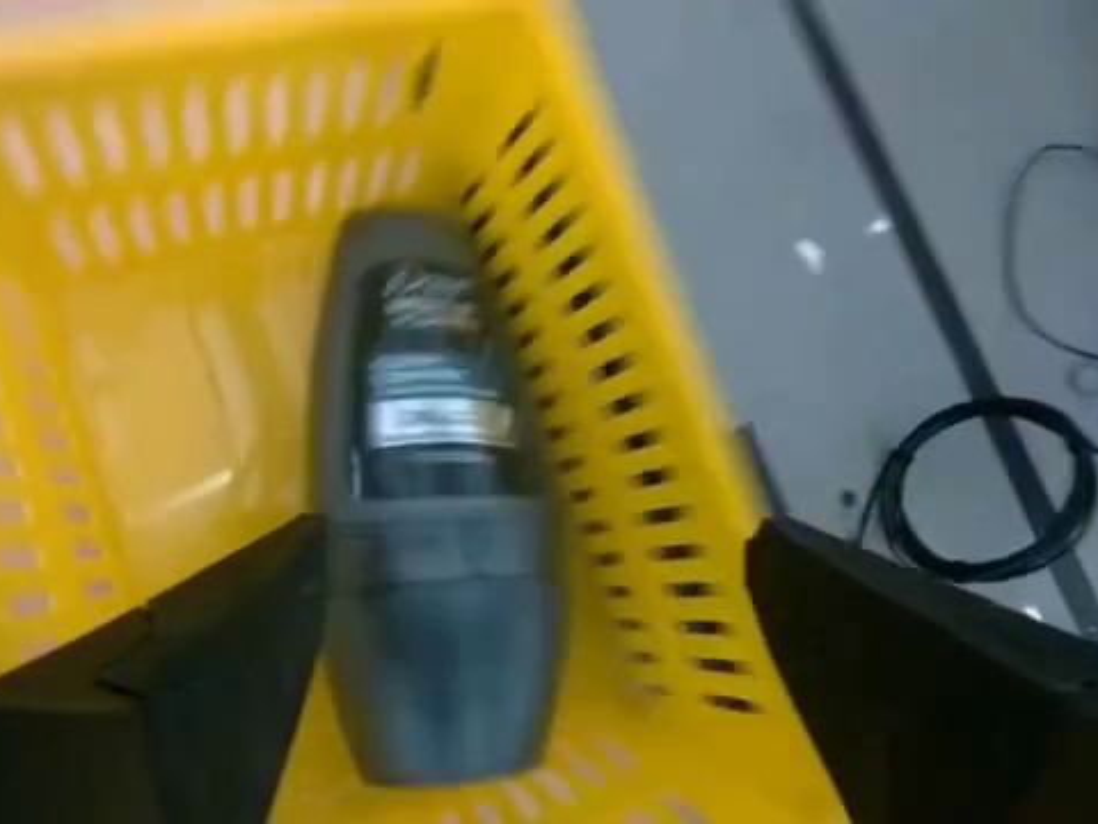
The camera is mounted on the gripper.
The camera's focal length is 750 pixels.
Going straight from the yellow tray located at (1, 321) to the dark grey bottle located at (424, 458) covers 2.8 in.
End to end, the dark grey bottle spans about 3.9 in.
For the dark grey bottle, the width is 1.5 in.
